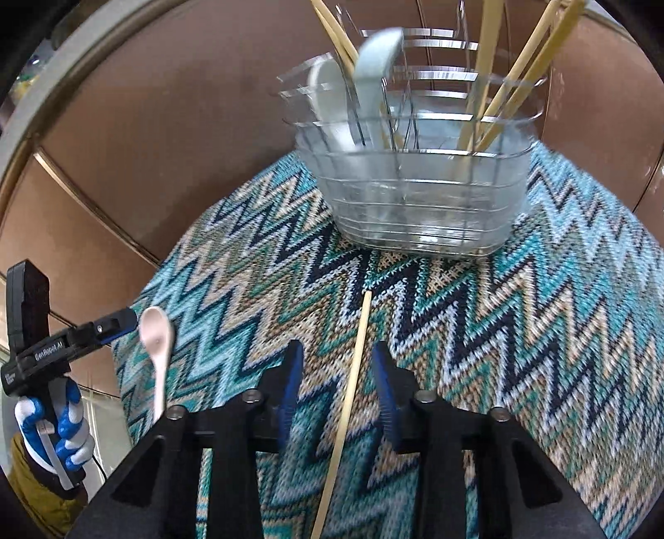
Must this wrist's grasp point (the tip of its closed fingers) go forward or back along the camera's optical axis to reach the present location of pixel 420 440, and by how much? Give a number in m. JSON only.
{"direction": "back", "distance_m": 0.064}

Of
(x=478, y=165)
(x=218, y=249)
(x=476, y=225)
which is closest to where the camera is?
(x=478, y=165)

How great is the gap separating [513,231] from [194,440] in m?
0.22

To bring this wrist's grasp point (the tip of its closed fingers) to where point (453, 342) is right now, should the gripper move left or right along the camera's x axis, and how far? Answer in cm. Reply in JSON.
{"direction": "right", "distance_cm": 6.7}

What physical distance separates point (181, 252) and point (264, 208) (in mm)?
114

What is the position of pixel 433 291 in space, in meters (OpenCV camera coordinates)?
(0.061, 0.006, 0.156)

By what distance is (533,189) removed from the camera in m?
0.17

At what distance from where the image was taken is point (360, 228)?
0.18 metres

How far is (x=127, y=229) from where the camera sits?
0.27 m

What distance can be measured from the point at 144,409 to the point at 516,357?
0.31 metres

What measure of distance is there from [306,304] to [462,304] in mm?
105

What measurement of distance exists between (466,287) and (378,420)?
99mm

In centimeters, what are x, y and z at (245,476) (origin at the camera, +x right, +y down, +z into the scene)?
(-2.3, 4.8, 4.6)

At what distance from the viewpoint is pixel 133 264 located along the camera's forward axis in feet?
1.01

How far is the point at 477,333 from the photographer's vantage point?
5.34 inches

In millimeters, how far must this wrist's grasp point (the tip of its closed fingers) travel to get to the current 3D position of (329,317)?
42

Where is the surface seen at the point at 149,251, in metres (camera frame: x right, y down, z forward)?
(-0.290, -0.047, 0.314)

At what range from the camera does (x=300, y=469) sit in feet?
0.41

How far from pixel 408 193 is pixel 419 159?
0.99 inches

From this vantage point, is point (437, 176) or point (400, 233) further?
point (400, 233)

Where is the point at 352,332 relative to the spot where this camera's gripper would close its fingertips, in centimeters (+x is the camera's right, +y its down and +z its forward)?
(0.8, -0.5, 3.0)

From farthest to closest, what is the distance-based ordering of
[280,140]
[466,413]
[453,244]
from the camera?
[280,140] > [453,244] > [466,413]

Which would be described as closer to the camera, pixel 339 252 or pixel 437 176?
pixel 437 176

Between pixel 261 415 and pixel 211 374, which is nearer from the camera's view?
pixel 261 415

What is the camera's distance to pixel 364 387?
0.462ft

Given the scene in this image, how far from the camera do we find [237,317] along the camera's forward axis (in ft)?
0.62

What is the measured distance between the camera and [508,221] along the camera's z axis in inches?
5.41
